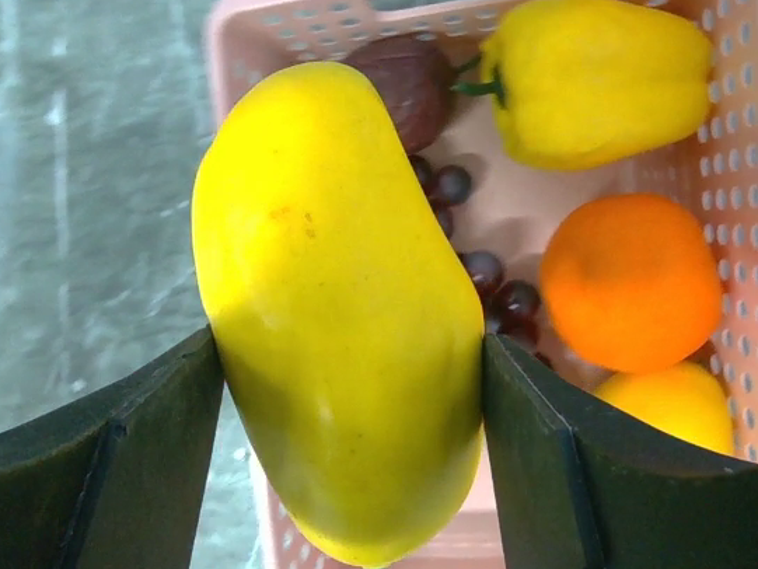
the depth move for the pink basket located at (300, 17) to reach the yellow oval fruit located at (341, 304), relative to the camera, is closer
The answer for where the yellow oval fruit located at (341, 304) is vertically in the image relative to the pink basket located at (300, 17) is down.
